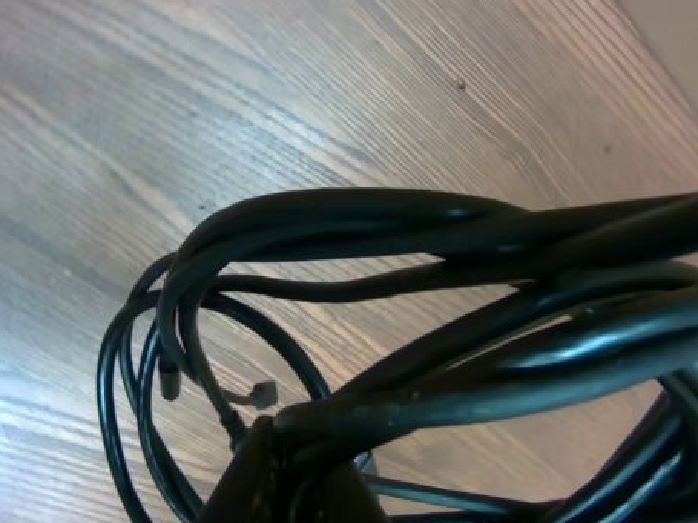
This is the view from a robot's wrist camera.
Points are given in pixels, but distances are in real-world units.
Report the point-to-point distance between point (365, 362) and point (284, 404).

3.2 inches

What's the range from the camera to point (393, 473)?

19.2 inches

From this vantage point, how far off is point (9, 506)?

13.7 inches

